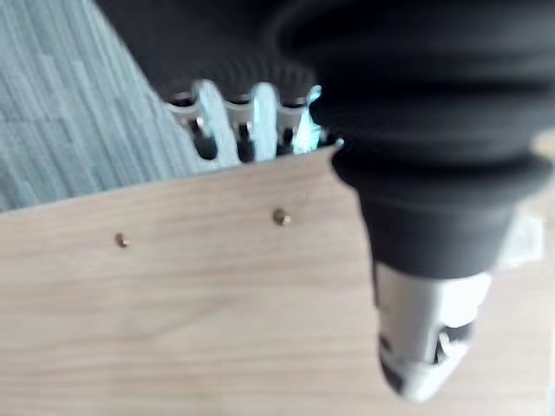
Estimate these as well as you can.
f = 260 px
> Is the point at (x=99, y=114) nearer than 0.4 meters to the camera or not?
nope
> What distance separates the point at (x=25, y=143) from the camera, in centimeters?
64.5 centimeters
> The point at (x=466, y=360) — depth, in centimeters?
11.3 centimeters
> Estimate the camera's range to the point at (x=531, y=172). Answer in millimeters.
45 millimeters
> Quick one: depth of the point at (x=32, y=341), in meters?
0.173 meters
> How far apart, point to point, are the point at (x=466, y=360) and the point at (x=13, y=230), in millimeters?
255 millimeters
